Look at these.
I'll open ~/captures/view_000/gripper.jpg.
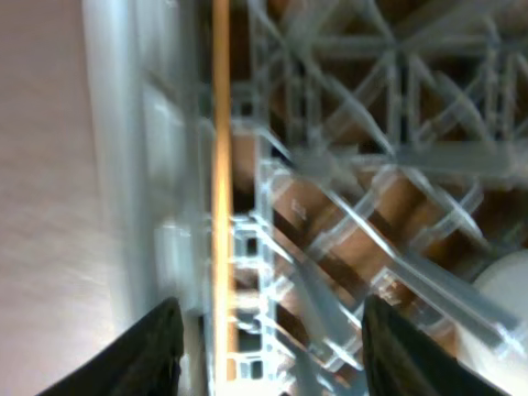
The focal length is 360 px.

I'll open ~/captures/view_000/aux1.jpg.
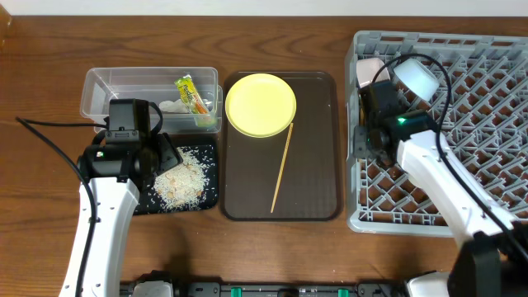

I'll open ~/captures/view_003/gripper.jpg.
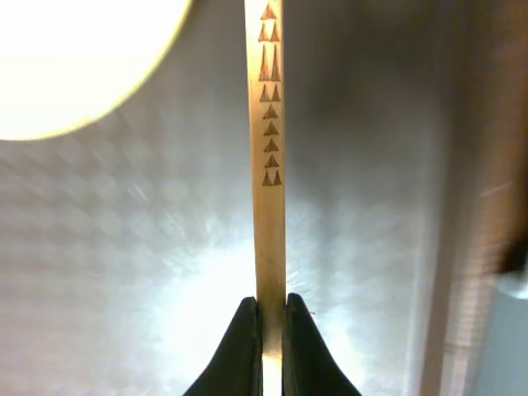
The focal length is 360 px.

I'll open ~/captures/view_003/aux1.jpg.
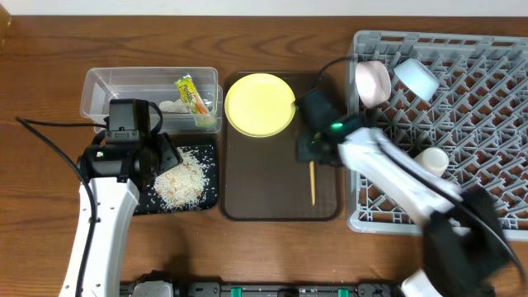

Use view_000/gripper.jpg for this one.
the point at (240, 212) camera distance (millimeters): 187
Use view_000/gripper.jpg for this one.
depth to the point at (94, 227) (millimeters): 185
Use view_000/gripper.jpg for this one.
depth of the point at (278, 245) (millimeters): 187
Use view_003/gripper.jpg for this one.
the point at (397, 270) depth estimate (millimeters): 171
